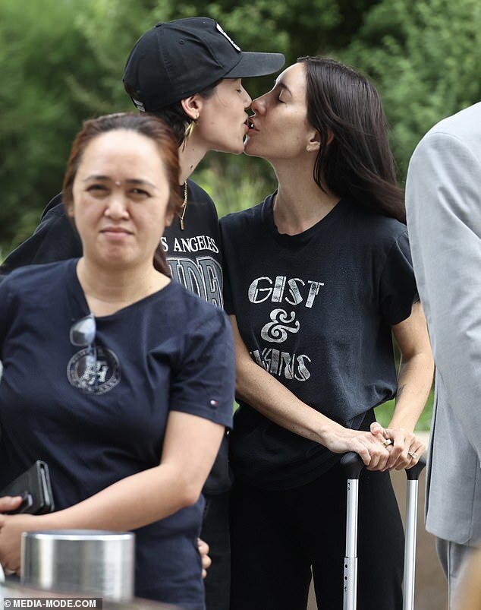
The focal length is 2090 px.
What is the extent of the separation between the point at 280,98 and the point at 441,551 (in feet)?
7.27

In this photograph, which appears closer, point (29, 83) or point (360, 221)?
point (360, 221)

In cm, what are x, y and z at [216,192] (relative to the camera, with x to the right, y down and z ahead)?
(-23, -109, 2033)

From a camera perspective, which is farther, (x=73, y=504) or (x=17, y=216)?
(x=17, y=216)

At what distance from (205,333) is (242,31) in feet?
76.8

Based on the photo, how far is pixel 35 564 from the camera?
124 inches

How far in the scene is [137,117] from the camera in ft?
14.4

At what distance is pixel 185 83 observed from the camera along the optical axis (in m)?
5.76

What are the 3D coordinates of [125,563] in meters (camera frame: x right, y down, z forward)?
(-0.17, 0.39, 3.17)

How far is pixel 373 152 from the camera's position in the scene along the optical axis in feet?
21.0

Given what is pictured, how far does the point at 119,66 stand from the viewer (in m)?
31.5

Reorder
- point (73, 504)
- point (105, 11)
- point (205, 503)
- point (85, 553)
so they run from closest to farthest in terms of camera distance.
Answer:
point (85, 553)
point (73, 504)
point (205, 503)
point (105, 11)

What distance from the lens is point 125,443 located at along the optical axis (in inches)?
158

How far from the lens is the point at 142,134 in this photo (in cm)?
424

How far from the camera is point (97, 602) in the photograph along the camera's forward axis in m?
2.94

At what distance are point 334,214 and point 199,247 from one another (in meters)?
0.62

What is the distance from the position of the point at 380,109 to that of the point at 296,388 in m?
0.99

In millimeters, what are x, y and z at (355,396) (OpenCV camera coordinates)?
(333, 264, 6062)

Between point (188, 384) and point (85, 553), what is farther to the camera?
point (188, 384)

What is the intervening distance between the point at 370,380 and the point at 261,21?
21867 millimetres

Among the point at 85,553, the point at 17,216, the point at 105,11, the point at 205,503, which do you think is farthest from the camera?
the point at 17,216

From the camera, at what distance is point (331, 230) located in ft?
20.5

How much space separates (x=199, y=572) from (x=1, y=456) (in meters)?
0.47
